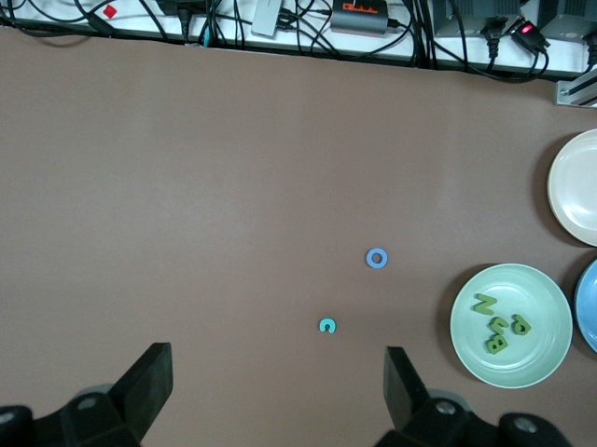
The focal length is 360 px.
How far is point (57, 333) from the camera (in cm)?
57.0
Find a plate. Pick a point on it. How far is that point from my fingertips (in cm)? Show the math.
Where the fingertips would meet: pixel (278, 363), depth ≈ 16.4 cm
Plate: pixel (510, 320), depth ≈ 58.9 cm
Ahead = object depth - fingertip depth = 58.9 - 16.4 = 42.5 cm
Right of the fingertips ≈ 35.4 cm
Down from the fingertips ≈ 9.1 cm
Total distance = sqrt(ahead^2 + right^2 + down^2) = sqrt(42.5^2 + 35.4^2 + 9.1^2) = 56.1 cm
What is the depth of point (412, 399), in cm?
11.4
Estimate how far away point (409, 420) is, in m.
0.11
